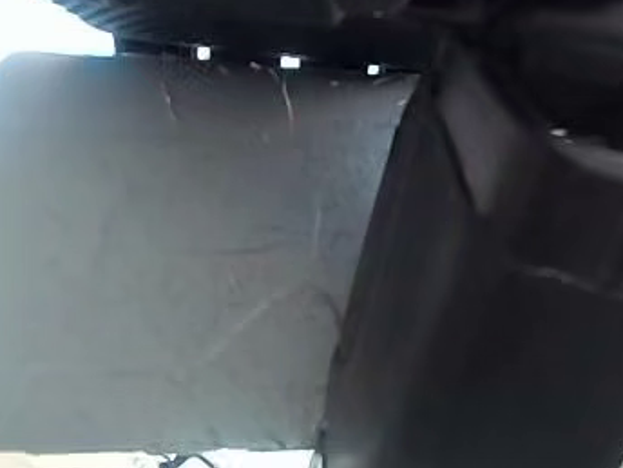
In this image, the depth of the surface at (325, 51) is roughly 73 millimetres.
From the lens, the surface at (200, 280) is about 71 millimetres away.
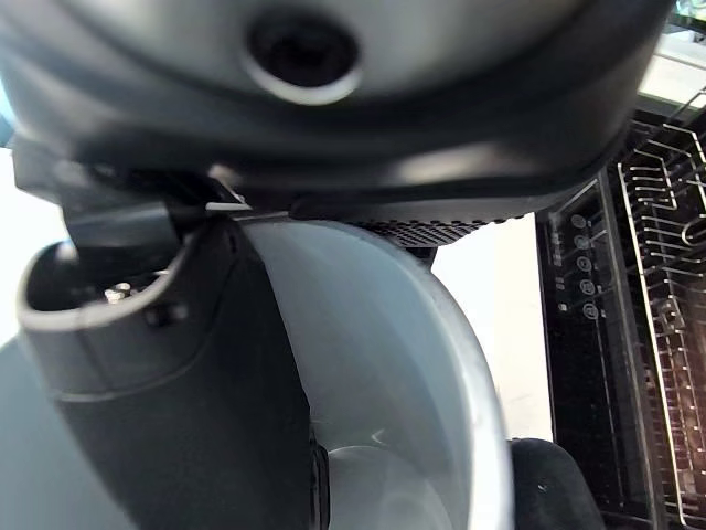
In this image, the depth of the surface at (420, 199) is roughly 63 millimetres.
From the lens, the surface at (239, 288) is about 64 millimetres away.
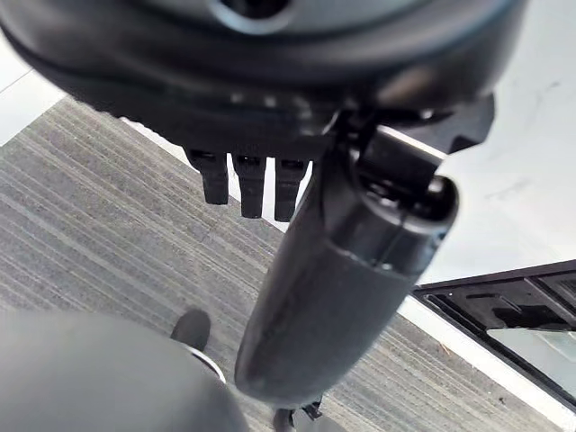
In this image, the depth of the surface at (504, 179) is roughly 259 millimetres.
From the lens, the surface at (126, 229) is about 587 millimetres away.
